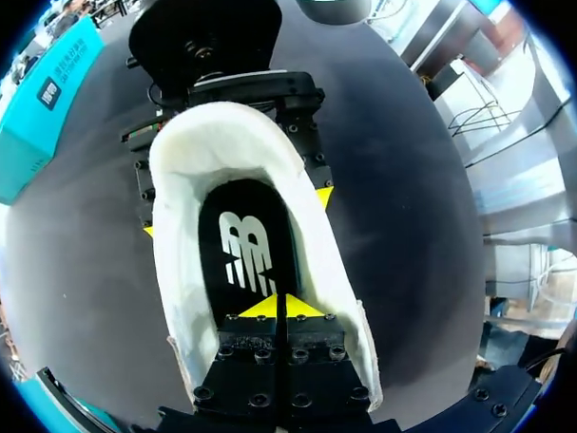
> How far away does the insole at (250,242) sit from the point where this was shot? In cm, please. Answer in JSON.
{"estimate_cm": 12.1}
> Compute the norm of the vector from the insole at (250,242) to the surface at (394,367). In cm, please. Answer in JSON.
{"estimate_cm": 21.6}
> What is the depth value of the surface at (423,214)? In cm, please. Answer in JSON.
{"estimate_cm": 19.2}
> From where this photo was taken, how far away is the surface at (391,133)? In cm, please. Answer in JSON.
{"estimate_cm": 20.5}
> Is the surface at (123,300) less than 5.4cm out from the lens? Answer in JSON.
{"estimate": false}
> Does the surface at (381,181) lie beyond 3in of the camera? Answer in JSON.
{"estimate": true}
